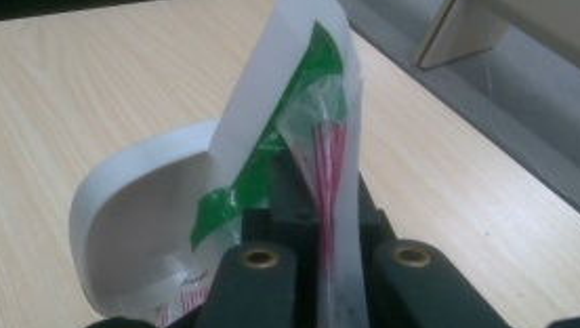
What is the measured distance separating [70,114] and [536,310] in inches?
15.37

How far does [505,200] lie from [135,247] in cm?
38.1

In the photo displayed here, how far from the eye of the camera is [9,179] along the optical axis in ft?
0.996

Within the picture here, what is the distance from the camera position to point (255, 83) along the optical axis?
11.1cm

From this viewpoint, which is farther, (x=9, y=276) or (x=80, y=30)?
(x=80, y=30)

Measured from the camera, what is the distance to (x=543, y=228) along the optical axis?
0.418 meters

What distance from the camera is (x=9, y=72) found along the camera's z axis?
1.211 ft

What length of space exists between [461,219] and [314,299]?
13.74 inches

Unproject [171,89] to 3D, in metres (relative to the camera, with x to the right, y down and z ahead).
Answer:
(-0.108, -0.068, 0.407)

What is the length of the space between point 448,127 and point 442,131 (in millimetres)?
14

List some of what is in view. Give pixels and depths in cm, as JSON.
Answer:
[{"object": "white-and-green folded packet", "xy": [282, 120], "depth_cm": 10.3}]

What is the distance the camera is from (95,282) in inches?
5.37

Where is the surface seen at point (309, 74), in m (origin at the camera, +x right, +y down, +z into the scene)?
(0.004, -0.019, 0.098)

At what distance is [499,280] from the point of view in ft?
1.188

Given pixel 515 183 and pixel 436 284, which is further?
pixel 515 183

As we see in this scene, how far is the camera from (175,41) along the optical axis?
0.459 meters

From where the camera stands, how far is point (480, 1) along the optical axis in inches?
63.58

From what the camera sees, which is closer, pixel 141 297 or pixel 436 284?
pixel 436 284
